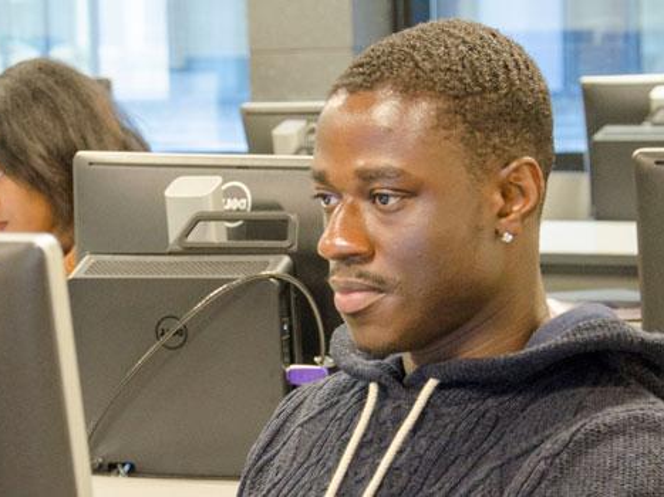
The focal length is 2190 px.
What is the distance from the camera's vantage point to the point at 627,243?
5261mm

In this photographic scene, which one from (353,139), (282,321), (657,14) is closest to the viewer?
(353,139)

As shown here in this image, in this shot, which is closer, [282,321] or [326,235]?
[326,235]

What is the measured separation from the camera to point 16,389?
1.74 meters

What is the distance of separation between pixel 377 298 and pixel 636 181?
4.07 ft

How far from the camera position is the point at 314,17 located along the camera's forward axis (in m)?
7.76

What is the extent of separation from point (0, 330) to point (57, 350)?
0.05 meters

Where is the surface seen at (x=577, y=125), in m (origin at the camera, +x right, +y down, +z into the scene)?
(0.91, -0.46, 8.13)

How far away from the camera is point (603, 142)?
198 inches

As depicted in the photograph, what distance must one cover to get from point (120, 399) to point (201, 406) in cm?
12

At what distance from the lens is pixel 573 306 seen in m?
1.65

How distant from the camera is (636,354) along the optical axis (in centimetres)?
152

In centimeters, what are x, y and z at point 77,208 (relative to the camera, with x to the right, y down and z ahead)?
(-36, -6, 308)

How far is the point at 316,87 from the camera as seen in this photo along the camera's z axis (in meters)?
7.79

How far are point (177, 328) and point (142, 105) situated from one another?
6.17 meters

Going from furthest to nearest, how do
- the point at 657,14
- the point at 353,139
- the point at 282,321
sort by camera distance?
the point at 657,14, the point at 282,321, the point at 353,139

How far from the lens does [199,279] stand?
9.17ft

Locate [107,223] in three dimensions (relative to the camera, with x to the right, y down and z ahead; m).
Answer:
(-0.31, -0.03, 3.04)

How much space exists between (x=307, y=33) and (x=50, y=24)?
5.26 feet

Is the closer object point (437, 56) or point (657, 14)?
point (437, 56)

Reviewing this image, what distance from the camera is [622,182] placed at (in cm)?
516

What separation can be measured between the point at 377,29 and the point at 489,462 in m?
6.81
